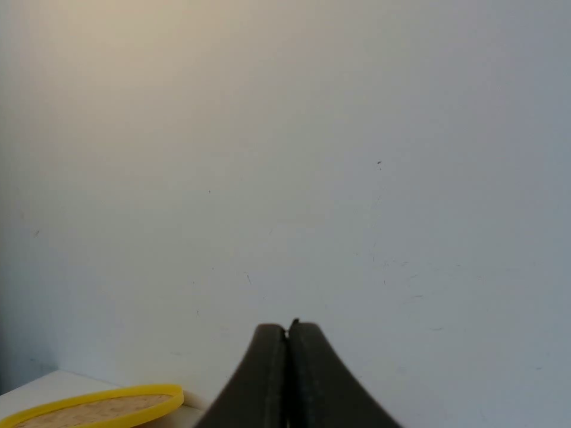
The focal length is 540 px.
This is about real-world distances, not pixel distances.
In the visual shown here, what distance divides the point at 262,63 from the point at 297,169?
0.14 m

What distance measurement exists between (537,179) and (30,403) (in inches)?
34.39

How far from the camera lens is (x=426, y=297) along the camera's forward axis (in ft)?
2.10

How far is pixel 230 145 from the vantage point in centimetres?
72.8

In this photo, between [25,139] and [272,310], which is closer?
[272,310]

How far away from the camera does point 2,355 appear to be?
3.821 feet

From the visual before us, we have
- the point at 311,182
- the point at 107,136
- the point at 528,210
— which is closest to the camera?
the point at 528,210

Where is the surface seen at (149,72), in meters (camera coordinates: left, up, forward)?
(0.195, 0.204, 0.775)

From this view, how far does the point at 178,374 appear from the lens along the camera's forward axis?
882 millimetres

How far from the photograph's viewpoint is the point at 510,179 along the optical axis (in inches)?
22.10

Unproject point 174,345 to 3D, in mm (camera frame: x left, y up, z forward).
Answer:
(181, -214, 871)

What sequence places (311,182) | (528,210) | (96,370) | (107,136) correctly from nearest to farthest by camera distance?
1. (528,210)
2. (311,182)
3. (107,136)
4. (96,370)

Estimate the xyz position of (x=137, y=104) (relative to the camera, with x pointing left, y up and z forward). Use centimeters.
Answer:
(22.1, 16.3, 80.1)

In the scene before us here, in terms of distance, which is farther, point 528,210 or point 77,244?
point 77,244

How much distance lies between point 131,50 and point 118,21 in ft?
0.15

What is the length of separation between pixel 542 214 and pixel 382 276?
0.625 feet

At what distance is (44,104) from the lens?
909 millimetres

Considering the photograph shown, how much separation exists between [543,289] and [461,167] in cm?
15.2

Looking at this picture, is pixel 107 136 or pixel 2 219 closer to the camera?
pixel 107 136

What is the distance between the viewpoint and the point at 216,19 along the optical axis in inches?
27.57

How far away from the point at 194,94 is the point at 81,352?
0.57 meters

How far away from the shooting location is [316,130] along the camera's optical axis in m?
0.66

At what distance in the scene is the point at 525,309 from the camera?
585 millimetres
